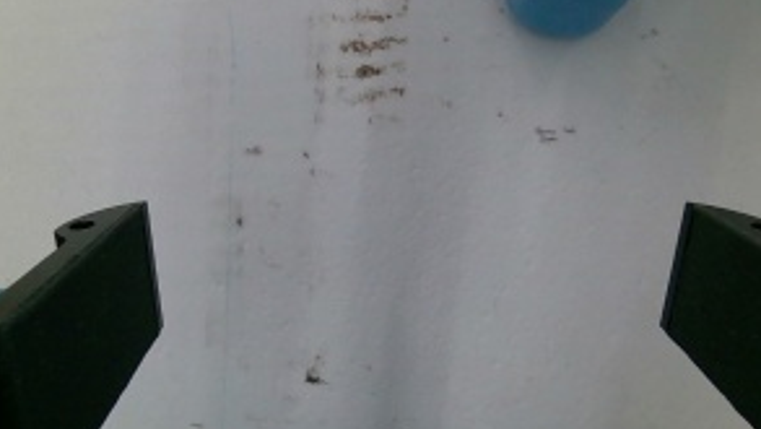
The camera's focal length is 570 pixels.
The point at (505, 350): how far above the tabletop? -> Around 0.0 cm
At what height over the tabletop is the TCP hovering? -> Around 13.0 cm
